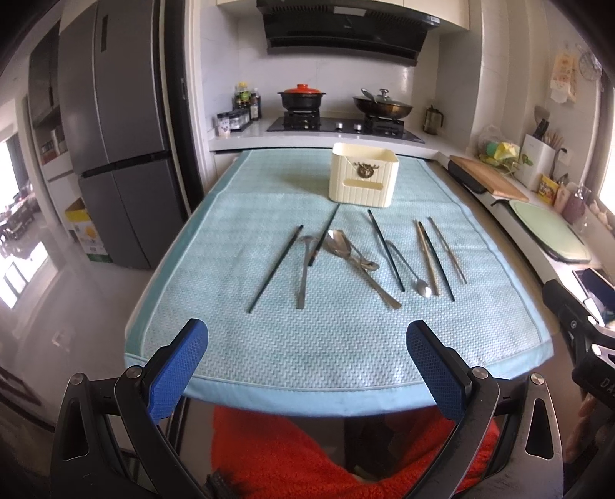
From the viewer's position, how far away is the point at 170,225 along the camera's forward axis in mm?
1128

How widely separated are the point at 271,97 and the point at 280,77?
0.471 feet

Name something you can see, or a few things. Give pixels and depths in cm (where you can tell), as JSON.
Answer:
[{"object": "light blue mat", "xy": [326, 338], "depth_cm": 31.2}, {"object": "cream utensil holder", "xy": [363, 175], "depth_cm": 52.6}, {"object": "grey fridge", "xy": [111, 127]}]

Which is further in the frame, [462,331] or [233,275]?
[233,275]

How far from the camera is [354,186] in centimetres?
55.0

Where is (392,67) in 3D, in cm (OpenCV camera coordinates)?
(54.1, -116.4, 106.2)

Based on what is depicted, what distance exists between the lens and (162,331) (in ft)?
0.993

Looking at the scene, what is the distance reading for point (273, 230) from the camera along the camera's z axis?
49.8 cm

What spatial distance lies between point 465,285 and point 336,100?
4.433ft

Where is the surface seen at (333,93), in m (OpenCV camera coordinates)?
(0.170, -1.000, 1.222)

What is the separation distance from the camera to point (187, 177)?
3.120 ft

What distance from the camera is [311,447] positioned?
0.319m

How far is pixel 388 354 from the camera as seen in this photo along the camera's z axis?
0.286 meters

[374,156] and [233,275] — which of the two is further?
[374,156]

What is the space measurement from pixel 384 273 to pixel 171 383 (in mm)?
386

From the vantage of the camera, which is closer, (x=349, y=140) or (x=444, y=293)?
(x=444, y=293)

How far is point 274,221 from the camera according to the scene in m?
0.526

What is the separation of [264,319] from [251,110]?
4.269 ft
